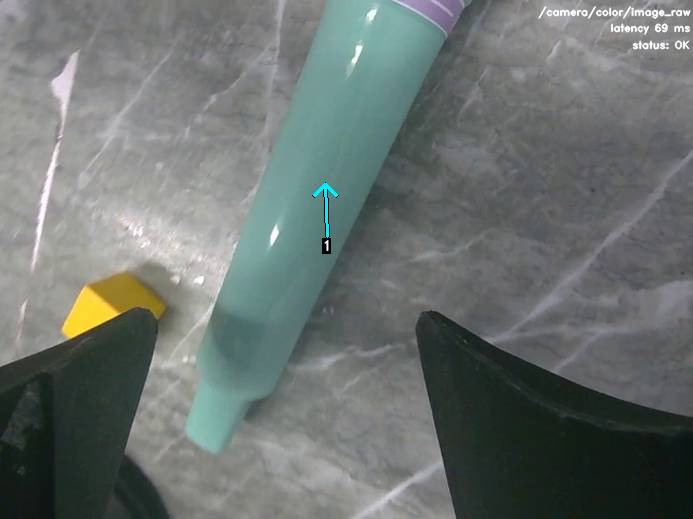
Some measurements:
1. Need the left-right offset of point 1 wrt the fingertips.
Right by 1.3cm.
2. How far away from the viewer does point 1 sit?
13.8cm.
